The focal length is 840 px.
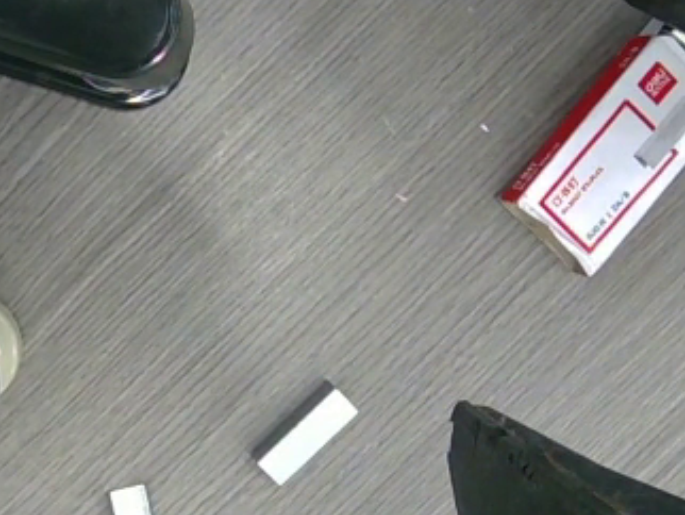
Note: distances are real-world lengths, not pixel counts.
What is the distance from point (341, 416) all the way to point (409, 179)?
0.079 m

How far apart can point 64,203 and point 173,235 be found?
0.034m

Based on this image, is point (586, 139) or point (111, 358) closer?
point (111, 358)

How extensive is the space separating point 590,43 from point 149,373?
0.177 m

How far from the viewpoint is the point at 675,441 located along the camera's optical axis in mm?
327

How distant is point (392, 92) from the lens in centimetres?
26.8

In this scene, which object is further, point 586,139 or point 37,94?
point 586,139

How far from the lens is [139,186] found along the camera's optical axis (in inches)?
9.71

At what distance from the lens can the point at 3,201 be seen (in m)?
0.234

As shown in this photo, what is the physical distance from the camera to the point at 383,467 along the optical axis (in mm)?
290

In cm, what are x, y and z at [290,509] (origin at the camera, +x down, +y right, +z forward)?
(8.6, -1.8, 28.1)

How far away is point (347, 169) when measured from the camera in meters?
0.267

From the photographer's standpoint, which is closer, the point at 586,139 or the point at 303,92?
the point at 303,92

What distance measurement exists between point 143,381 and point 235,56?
0.103 meters

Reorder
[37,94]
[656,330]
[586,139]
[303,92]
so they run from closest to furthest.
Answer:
[37,94], [303,92], [586,139], [656,330]

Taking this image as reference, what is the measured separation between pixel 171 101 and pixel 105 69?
74 mm

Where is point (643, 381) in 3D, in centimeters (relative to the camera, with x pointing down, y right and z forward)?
(4.6, 10.8, 31.7)

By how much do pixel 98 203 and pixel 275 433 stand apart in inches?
3.71

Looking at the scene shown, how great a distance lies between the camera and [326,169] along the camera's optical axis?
0.265m

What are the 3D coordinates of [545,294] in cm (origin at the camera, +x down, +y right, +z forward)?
(1.3, 6.8, 29.8)

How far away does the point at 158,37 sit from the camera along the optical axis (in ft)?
0.569

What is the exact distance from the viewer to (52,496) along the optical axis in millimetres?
253

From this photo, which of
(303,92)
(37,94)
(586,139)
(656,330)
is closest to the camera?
(37,94)
